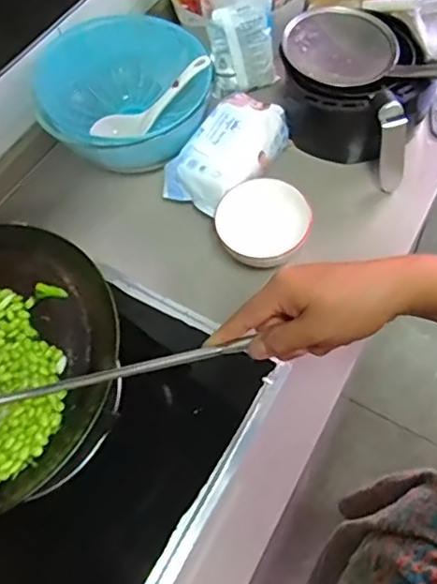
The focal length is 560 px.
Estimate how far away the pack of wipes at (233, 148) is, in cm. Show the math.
Edge pixels: (276, 104), (192, 205)
Real size parallel to the image plane ≈ 18.9 cm
Size in the image = √((276 - 192)² + (205 - 104)²) = 131 px
Depth = focal length · real size / size in the image = 560 · 18.9 / 131 = 80.8 cm
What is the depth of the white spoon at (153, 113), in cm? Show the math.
Edge pixels: (91, 135), (211, 59)
Real size parallel to the image plane ≈ 21.3 cm
Size in the image = √((211 - 91)² + (135 - 59)²) = 142 px
Depth = focal length · real size / size in the image = 560 · 21.3 / 142 = 84.0 cm
